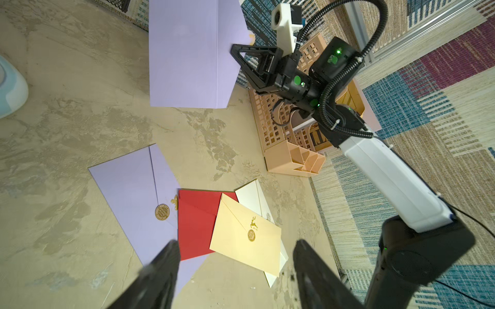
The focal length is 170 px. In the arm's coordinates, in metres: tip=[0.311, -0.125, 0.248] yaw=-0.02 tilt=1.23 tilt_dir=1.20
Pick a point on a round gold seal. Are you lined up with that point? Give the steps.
Round gold seal: at (162, 211)
Spot straight below the gripper: (121, 268)
Offset right in the picture ≈ 0.033 m
Offset up in the picture ≈ 0.077 m
Picture right, in the arm's axes = (cos(yaw), sin(yaw)) = (cos(-0.02), sin(-0.02)) = (1.000, -0.020)
Picture up, in the arm's axes = (-sin(yaw), cos(yaw)) = (0.020, 1.000)
Move = offset right * picture right + offset up * picture up = 0.033 * (1.000, -0.020) + 0.077 * (0.020, 1.000) = (0.035, 0.076) m
New position = tip + move = (0.311, -0.125) + (0.035, 0.076) = (0.346, -0.049) m
Length of the move = sqrt(0.035^2 + 0.076^2) = 0.084 m
Lined up (within 0.02 m)? 0.084 >= 0.02, so no
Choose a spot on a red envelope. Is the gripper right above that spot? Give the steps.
Red envelope: at (198, 203)
Spot straight below the gripper: (121, 268)
Offset right in the picture ≈ 0.098 m
Offset up in the picture ≈ 0.105 m
Picture right, in the arm's axes = (cos(yaw), sin(yaw)) = (cos(-0.02), sin(-0.02)) = (1.000, -0.020)
Picture up, in the arm's axes = (-sin(yaw), cos(yaw)) = (0.020, 1.000)
Move = offset right * picture right + offset up * picture up = 0.098 * (1.000, -0.020) + 0.105 * (0.020, 1.000) = (0.100, 0.103) m
New position = tip + move = (0.311, -0.125) + (0.100, 0.103) = (0.411, -0.022) m
Length of the move = sqrt(0.100^2 + 0.103^2) = 0.144 m
Lined up (within 0.02 m)? 0.144 >= 0.02, so no
